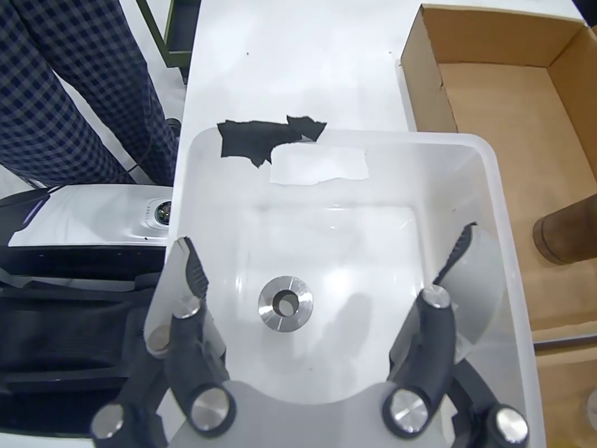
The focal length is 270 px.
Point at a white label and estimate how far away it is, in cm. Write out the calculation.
Position in the image: (320, 163)
Opposite edges: (272, 164), (366, 164)
Size in pixels = 366 - 272 = 94 px
True size ~ 7.0 cm
Distance = focal length * true size / size in pixels = 270 * 7.0 / 94 = 20.1 cm
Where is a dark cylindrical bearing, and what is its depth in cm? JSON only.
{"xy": [590, 234], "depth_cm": 19.7}
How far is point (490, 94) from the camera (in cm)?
30.4
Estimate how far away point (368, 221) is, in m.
0.253
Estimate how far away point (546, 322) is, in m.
0.228
